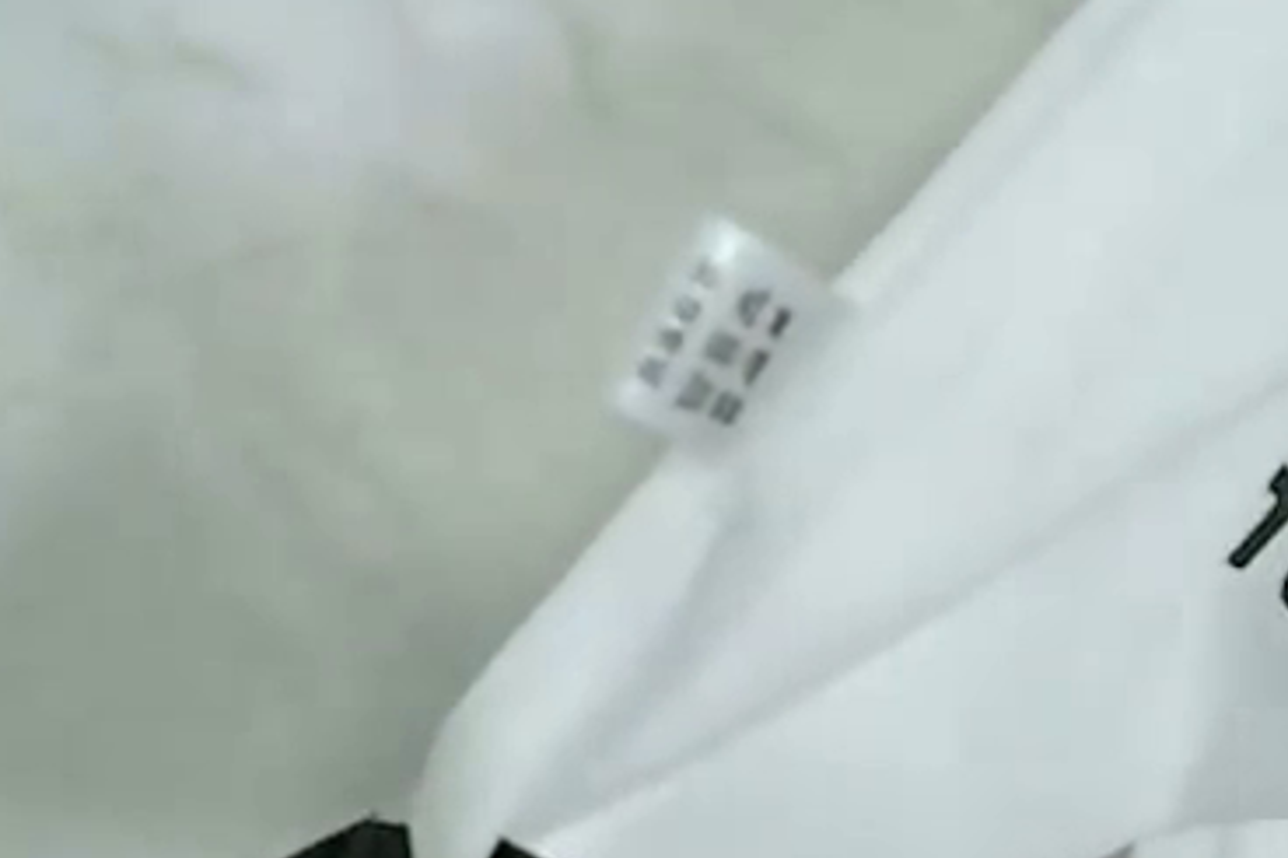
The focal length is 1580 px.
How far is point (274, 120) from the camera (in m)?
0.150
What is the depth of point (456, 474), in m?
0.167
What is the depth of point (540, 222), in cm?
15.6
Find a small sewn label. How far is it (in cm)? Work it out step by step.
Location: (740, 316)
Opposite edges: (673, 436), (783, 253)
Size in pixels = √((783 - 673)² + (436 - 253)²) = 214 px
True size ≈ 2.0 cm
Depth = focal length × true size / size in pixels = 1580 × 2.0 / 214 = 14.8 cm
